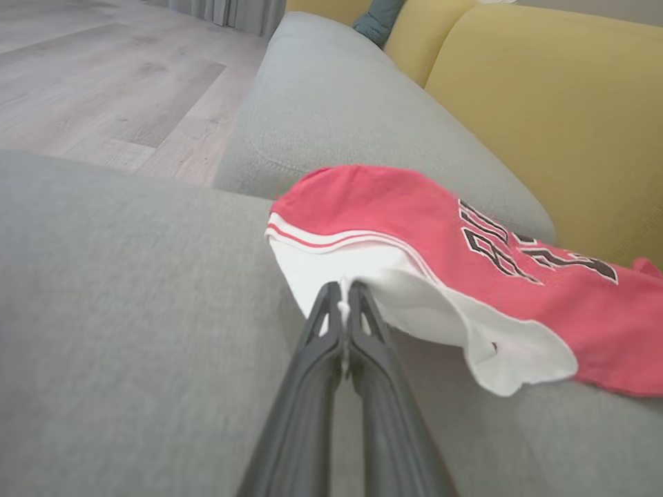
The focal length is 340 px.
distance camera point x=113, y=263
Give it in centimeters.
18.6 cm
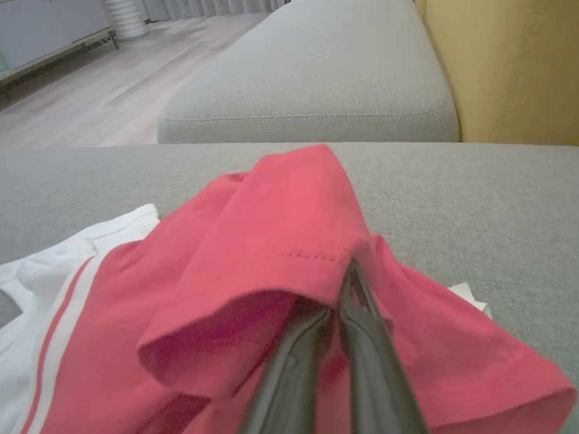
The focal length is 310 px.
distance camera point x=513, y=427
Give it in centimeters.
11.9 cm
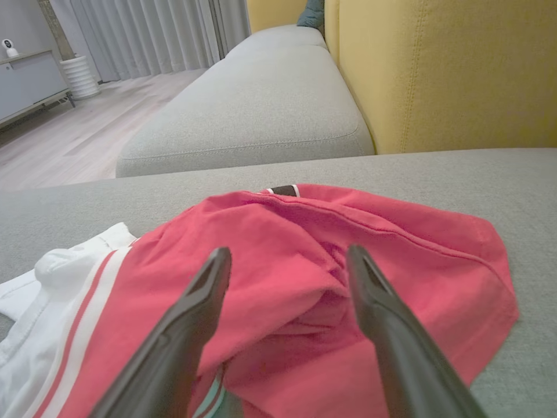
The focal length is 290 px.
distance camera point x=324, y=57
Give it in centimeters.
113.6 cm
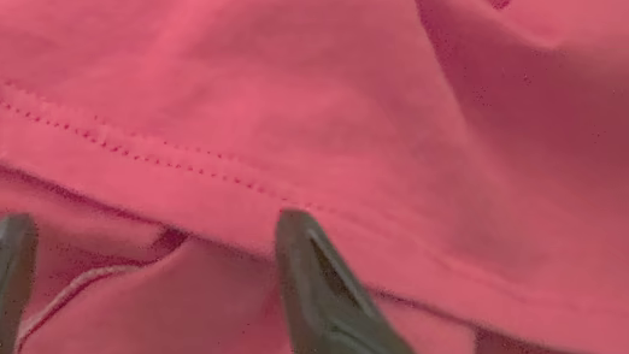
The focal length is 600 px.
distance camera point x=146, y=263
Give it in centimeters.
11.7 cm
